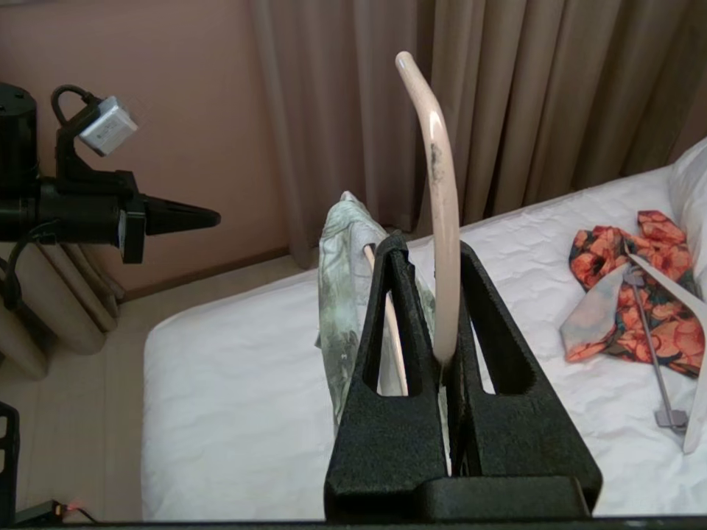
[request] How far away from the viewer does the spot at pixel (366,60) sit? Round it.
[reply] About 1.6m.
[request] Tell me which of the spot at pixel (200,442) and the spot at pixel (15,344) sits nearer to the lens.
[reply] The spot at pixel (200,442).
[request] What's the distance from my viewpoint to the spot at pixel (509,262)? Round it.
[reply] About 1.1m.
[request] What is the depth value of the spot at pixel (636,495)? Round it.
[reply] About 0.7m.
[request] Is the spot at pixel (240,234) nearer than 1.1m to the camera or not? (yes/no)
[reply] No.
